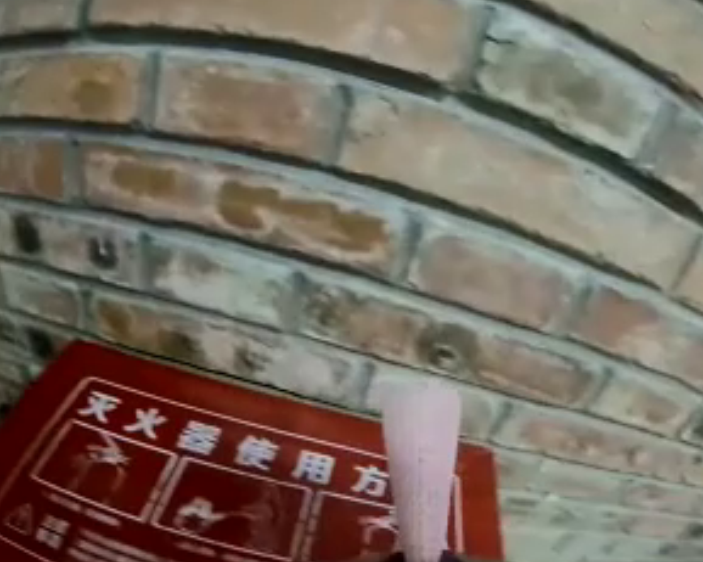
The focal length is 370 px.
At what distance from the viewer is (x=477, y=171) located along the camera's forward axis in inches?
8.28

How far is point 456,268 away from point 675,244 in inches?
6.04

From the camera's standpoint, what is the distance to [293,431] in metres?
0.242

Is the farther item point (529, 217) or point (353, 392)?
point (353, 392)

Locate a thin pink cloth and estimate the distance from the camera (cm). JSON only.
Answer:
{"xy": [422, 475], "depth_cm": 8.8}

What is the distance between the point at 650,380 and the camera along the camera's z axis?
0.757 feet

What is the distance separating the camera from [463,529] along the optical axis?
0.634ft

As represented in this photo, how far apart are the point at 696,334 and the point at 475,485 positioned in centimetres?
21.6

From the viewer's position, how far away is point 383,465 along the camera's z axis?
229mm

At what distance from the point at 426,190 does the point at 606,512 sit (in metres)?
0.402

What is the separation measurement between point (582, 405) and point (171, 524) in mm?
310

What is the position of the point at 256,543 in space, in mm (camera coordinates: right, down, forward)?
(-59, 140, 170)

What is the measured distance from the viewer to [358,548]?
0.572ft

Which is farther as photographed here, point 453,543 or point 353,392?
point 353,392

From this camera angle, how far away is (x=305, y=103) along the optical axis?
21.6 centimetres

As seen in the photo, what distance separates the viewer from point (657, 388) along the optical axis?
23.1 cm

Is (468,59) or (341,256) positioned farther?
(341,256)

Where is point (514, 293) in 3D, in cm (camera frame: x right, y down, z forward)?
(10.8, 0.5, 23.1)
